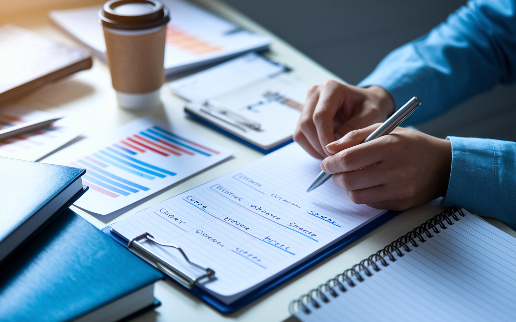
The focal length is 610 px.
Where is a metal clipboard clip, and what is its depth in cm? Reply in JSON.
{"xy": [163, 263], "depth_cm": 57.1}
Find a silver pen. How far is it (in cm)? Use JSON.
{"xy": [377, 133], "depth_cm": 65.1}
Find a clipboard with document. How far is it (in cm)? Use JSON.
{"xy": [248, 230], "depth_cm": 61.4}
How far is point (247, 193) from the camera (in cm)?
67.0
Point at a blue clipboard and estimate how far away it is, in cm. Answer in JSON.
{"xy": [285, 274], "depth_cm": 57.2}
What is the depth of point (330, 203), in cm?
66.0
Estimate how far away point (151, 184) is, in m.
0.687
